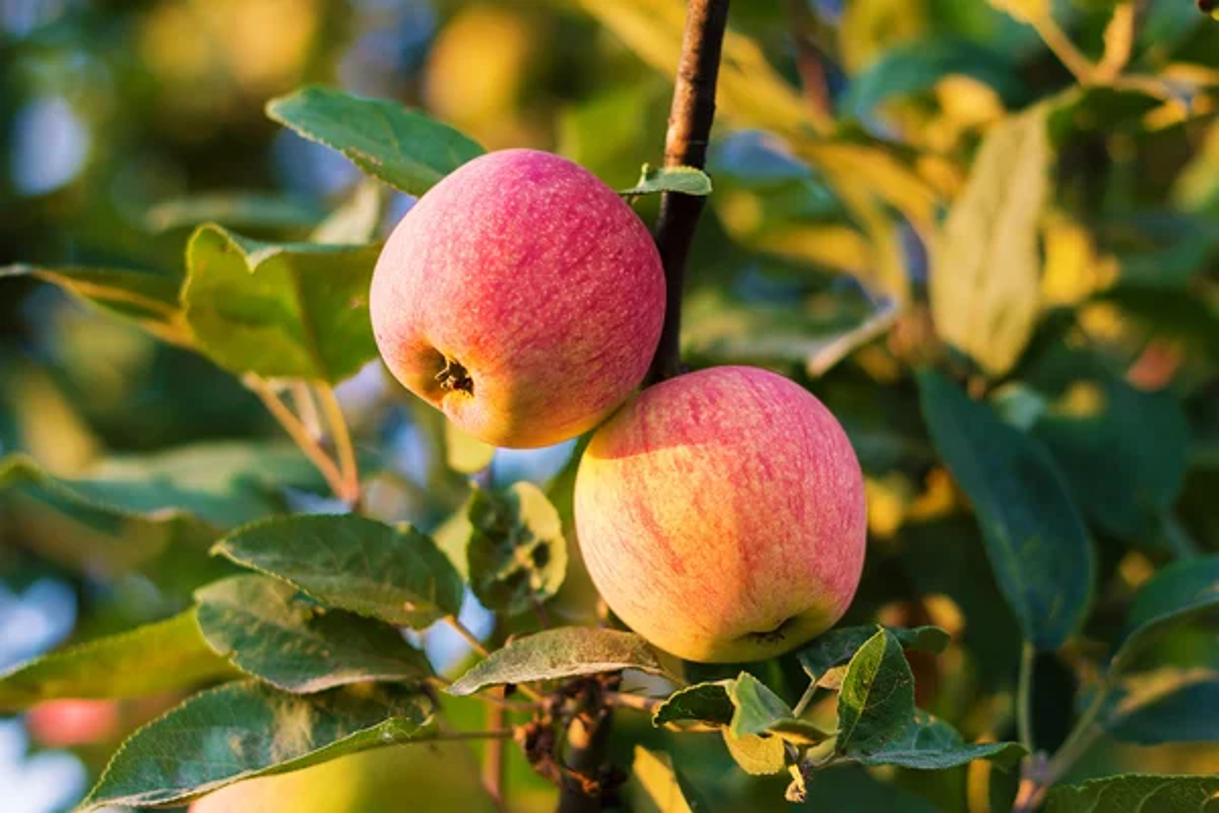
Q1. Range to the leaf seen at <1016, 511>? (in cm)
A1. 55.6 cm.

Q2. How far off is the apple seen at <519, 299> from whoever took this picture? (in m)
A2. 0.421 m.

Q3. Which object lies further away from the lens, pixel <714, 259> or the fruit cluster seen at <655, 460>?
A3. Pixel <714, 259>.

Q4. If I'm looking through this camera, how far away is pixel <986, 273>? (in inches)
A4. 24.6 in.

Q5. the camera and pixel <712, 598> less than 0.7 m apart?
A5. Yes.

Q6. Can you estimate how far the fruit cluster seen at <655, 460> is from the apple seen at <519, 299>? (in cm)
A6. 5.0 cm.

